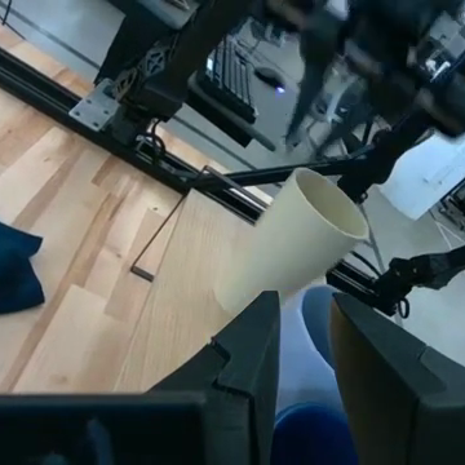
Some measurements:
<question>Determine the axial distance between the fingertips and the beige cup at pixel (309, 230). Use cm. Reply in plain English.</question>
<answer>About 20.3 cm.</answer>
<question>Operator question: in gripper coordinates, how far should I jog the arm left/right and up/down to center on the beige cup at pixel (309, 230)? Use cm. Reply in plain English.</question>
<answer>Move the gripper 2.0 cm to the right and 4.8 cm down.</answer>
